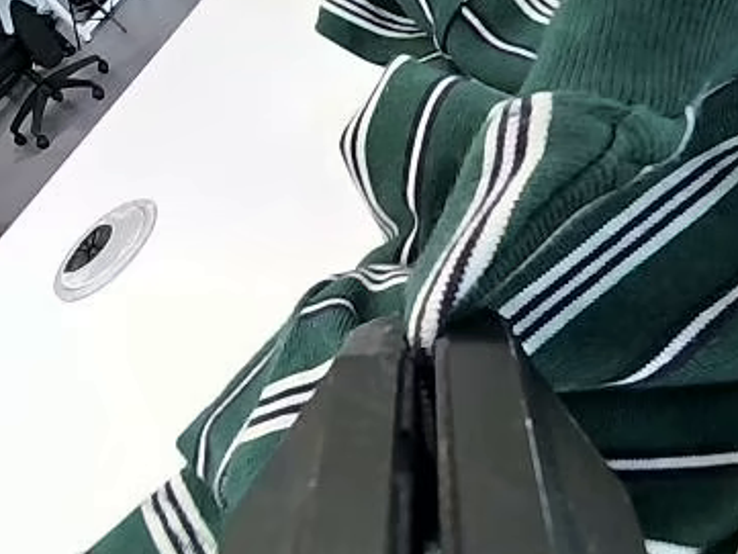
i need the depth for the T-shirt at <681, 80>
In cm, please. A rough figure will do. 8cm
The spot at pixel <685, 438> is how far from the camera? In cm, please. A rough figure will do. 9cm
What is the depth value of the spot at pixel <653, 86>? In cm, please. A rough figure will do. 8cm
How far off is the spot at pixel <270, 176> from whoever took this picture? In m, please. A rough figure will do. 0.30m
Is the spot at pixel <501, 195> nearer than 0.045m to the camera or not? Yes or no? no
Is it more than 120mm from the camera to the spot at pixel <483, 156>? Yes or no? no
